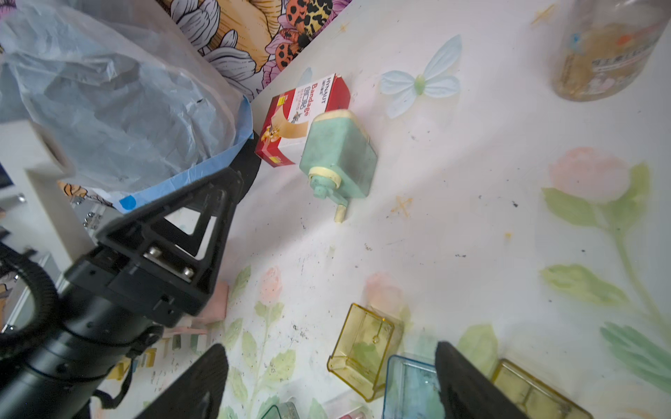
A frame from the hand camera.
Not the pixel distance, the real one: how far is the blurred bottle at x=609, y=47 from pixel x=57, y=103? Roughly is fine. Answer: 452 mm
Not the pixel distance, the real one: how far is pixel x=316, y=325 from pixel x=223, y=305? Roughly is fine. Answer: 168 mm
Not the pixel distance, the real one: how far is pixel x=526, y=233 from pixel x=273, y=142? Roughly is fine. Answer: 315 mm
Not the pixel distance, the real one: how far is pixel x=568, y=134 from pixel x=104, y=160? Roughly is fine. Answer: 472 mm
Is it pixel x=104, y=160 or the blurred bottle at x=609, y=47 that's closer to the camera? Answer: the blurred bottle at x=609, y=47
